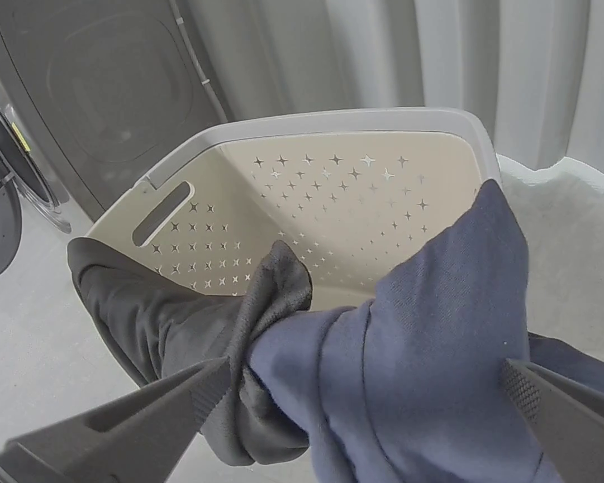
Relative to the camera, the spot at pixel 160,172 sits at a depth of 36.9 cm.
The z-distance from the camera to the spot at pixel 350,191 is 37.1 cm.
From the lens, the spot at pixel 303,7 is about 56.8 cm away.
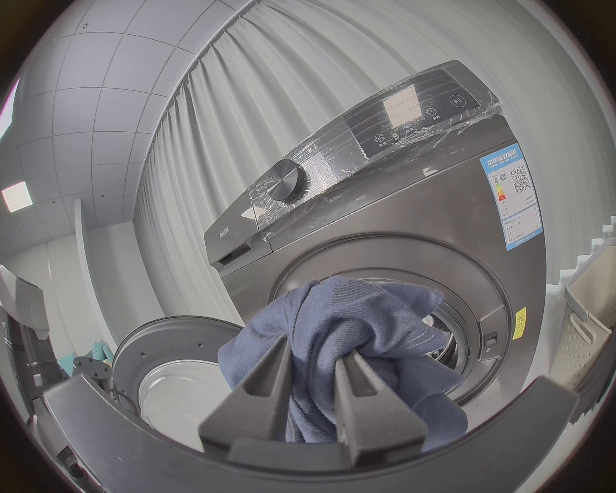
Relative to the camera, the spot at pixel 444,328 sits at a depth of 18.6 cm.
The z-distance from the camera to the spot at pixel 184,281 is 164.6 cm.
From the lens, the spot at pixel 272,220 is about 25.1 cm away.
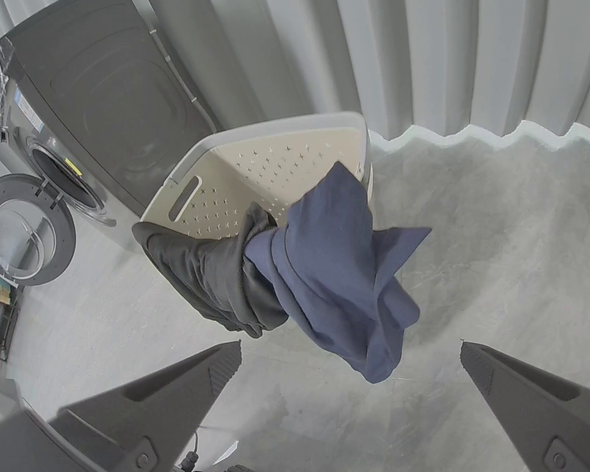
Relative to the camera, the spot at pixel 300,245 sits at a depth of 20.8 cm.
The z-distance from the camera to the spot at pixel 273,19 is 58.7 cm.
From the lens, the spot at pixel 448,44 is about 42.8 cm away.
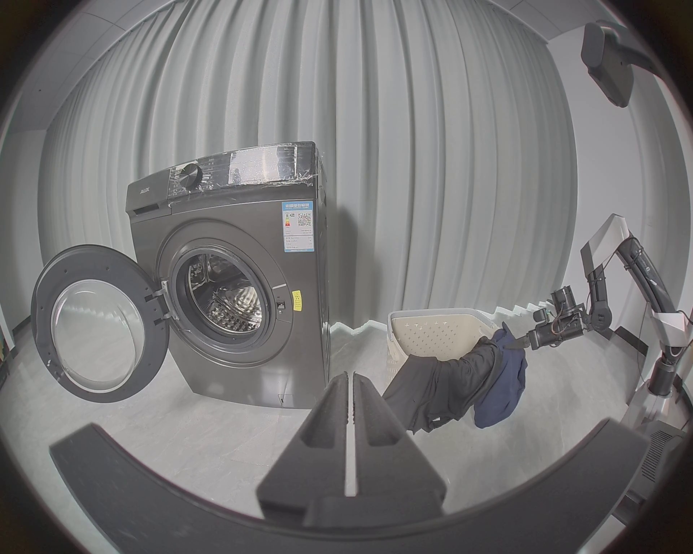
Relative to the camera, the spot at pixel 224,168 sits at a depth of 33.5 cm.
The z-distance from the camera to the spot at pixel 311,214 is 38.6 cm.
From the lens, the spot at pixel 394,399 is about 45.9 cm away.
